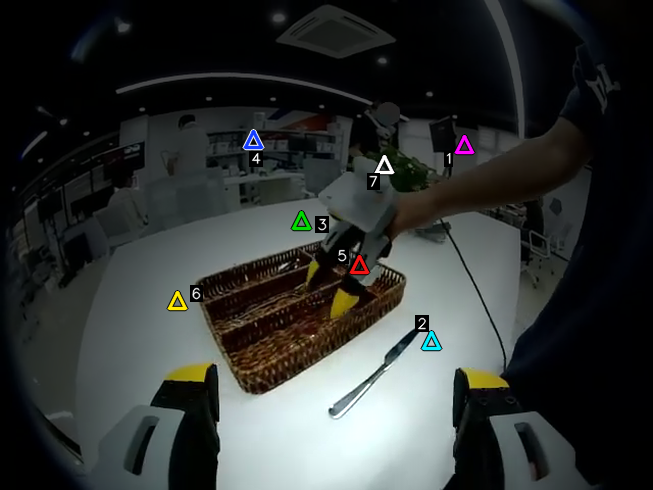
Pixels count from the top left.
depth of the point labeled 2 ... 0.328m.
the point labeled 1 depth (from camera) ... 3.841m.
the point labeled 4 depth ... 3.639m.
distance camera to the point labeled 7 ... 0.703m.
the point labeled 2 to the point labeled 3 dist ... 0.698m.
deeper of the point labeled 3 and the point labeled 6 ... The point labeled 3.
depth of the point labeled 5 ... 0.269m.
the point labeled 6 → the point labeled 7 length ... 0.752m.
